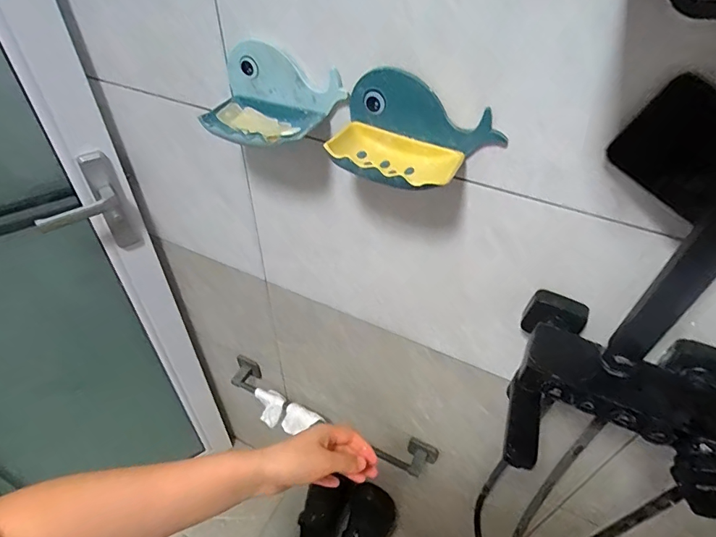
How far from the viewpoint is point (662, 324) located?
383 mm

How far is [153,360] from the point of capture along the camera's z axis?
105.4 cm

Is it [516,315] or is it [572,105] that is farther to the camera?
[516,315]

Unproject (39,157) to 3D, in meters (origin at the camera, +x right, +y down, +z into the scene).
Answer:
(-0.538, -0.188, 0.722)

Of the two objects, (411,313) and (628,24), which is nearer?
(628,24)

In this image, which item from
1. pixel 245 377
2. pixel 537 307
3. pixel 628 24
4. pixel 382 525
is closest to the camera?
pixel 628 24

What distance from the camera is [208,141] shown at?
0.68 meters

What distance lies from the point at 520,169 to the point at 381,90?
0.519 feet

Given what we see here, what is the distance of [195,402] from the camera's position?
1.18 m

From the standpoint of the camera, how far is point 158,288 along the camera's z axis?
925mm

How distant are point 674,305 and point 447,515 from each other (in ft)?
3.83

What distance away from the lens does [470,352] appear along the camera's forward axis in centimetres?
61.9

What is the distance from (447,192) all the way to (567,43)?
0.18 metres

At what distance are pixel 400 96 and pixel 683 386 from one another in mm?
404

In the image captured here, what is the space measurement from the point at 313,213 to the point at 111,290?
524mm

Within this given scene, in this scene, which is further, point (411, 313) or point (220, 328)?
point (220, 328)

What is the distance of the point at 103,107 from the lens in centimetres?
67.0

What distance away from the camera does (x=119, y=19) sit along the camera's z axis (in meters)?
0.61

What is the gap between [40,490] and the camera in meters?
0.33

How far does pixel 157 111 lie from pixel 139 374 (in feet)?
2.29

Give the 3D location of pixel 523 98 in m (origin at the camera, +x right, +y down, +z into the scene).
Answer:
(0.147, -0.152, 0.380)

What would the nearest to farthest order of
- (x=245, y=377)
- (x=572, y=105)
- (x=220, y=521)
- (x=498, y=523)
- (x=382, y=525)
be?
(x=572, y=105) < (x=498, y=523) < (x=245, y=377) < (x=382, y=525) < (x=220, y=521)

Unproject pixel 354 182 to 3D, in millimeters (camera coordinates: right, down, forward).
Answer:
(-4, -104, 518)
